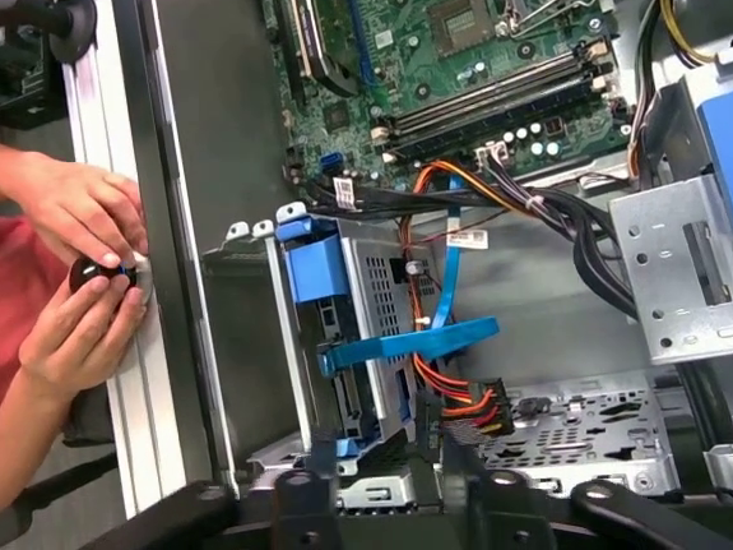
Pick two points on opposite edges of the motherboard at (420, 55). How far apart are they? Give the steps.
Real size ≈ 25.3 cm
Edge pixels: (278, 72), (609, 34)
Size in the image = √((609 - 278)² + (72 - 34)²) = 333 px
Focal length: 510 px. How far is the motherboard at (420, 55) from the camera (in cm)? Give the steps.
Distance from the camera = focal length × real size / size in the image = 510 × 25.3 / 333 = 38.7 cm
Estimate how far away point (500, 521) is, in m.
0.10
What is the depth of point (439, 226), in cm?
37.4
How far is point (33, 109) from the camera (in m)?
1.83
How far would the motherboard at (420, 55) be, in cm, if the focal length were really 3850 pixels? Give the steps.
Distance from the camera = focal length × real size / size in the image = 3850 × 25.3 / 333 = 292.5 cm
